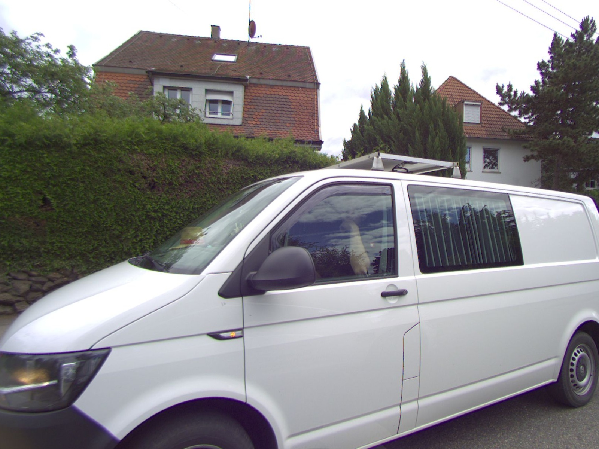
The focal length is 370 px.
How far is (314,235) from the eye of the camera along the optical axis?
330cm

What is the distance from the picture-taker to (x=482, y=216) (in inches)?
111

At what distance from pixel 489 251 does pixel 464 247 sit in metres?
0.29

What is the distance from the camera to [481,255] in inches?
108

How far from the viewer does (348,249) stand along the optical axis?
7.40 ft

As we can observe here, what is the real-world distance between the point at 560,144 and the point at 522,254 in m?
19.2

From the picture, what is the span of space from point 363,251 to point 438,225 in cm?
63

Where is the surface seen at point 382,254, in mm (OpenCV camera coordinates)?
(524, 185, 2297)

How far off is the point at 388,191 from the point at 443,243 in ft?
1.82

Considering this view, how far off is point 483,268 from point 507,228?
59 centimetres

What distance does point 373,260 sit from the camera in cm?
232

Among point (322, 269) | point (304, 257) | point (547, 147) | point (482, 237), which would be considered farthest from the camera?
point (547, 147)

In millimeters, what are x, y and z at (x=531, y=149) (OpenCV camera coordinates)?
(14870, -4627, 22788)

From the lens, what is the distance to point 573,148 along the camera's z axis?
18269mm

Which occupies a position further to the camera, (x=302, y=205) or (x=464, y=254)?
(x=464, y=254)

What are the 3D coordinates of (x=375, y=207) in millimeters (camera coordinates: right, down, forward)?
(507, -105, 2431)

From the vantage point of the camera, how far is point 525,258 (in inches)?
115

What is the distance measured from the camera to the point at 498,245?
284 cm

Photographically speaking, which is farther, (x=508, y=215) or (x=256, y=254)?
(x=508, y=215)

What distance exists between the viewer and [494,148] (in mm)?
22738

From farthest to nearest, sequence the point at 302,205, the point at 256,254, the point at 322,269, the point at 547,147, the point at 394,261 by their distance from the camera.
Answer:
the point at 547,147 → the point at 322,269 → the point at 394,261 → the point at 302,205 → the point at 256,254

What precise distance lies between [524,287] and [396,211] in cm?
136
